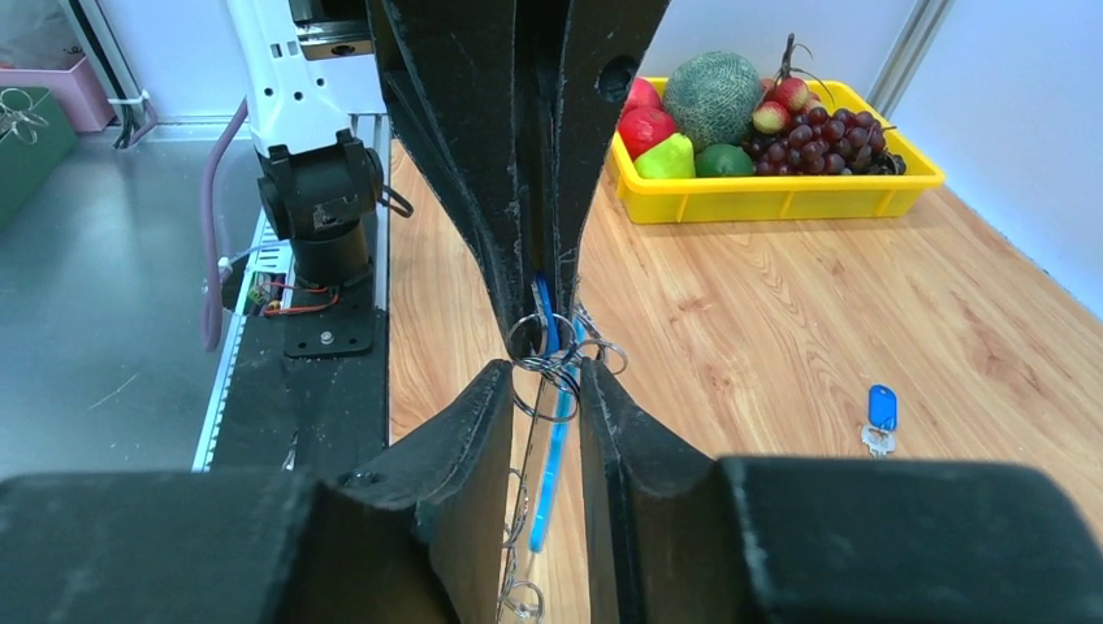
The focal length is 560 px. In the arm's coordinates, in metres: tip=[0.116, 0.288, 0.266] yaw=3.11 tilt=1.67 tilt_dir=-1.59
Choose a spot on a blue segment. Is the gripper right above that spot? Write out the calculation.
Blue segment: at (882, 397)
Going straight down, the gripper lands at: (523, 376)
Error right in the picture ≈ 0.315 m
Error up in the picture ≈ 0.193 m (as if seen from straight overhead; perspective puts the point's pixel below the landing spot)
Picture right, in the arm's axes = (cos(yaw), sin(yaw)) = (cos(3.11), sin(3.11)) = (-1.000, 0.032)
Picture up, in the arm's axes = (-sin(yaw), cos(yaw)) = (-0.032, -1.000)
Move = error right · picture right + error up · picture up = 0.315 · (-1.000, 0.032) + 0.193 · (-0.032, -1.000) = (-0.321, -0.183) m
Target = tip + move = (0.116, 0.288) + (-0.321, -0.183) = (-0.205, 0.105) m
Distance to move = √((-0.321)² + (-0.183)²) = 0.369 m
Lined up (within 0.02 m)? 0.369 ≥ 0.02, so no
